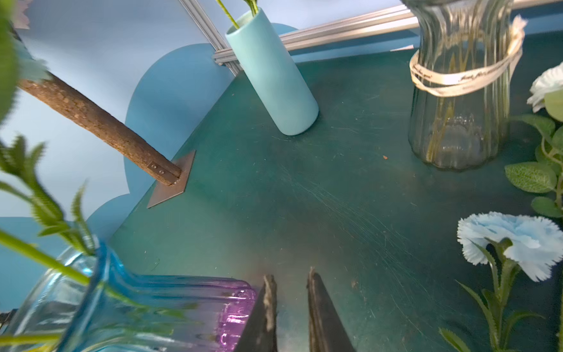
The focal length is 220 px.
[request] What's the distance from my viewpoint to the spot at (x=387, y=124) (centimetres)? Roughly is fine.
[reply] 38 centimetres
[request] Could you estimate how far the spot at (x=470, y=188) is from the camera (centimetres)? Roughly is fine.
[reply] 26 centimetres
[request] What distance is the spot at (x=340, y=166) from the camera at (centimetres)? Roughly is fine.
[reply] 38 centimetres
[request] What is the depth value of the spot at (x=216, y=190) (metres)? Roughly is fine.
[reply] 0.52 metres
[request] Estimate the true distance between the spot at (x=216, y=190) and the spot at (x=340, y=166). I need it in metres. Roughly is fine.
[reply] 0.30 metres
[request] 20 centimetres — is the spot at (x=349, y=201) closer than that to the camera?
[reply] no
